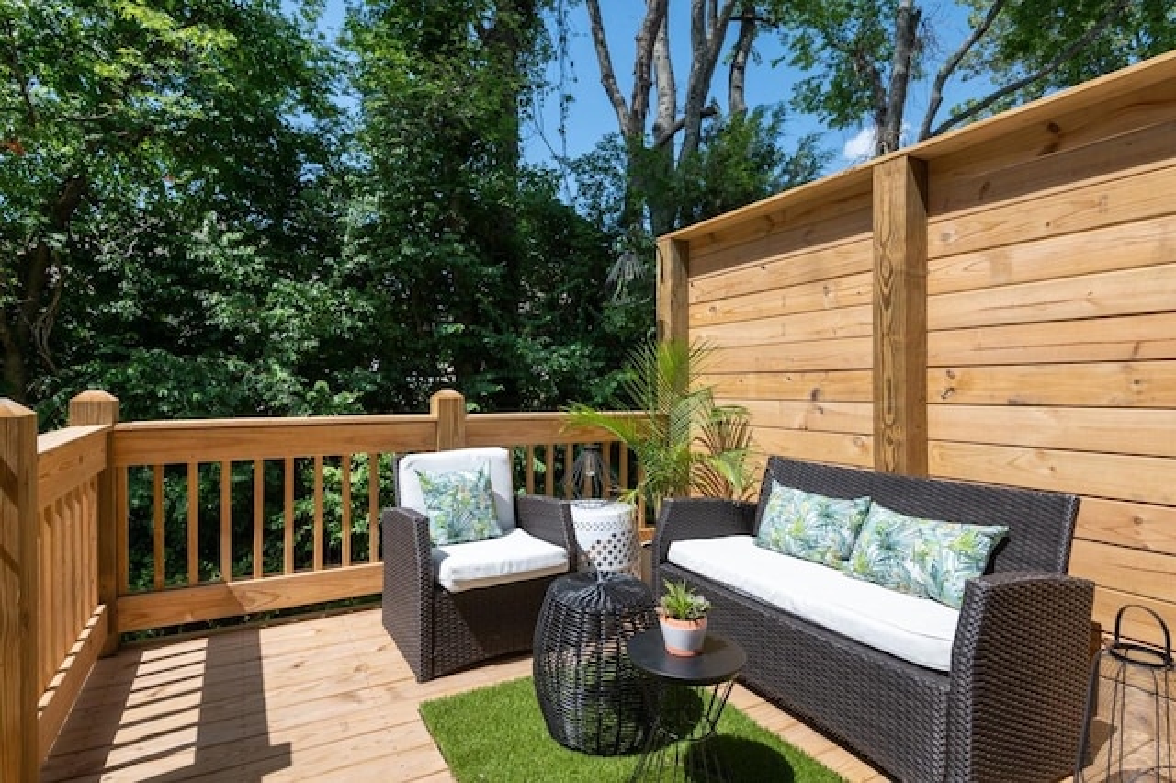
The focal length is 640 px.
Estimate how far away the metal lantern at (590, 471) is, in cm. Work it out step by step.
Edges: (591, 444), (591, 497)
True size ≈ 32.7 cm
Size in the image = 497 − 444 = 53 px
Depth = focal length × true size / size in the image = 640 × 32.7 / 53 = 394.9 cm
